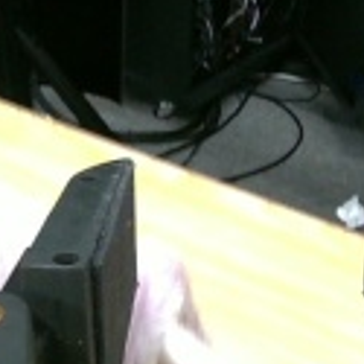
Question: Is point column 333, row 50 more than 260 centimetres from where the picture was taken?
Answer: No

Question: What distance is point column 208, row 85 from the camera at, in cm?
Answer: 174.3 centimetres from the camera.

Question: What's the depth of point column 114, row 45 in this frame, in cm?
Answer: I'd say 171.3 centimetres.

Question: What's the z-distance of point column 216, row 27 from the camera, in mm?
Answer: Point column 216, row 27 sits about 1762 millimetres away.

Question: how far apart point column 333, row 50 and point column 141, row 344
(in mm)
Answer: I get 1707 millimetres.

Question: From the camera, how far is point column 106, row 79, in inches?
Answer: Around 70.4 inches.

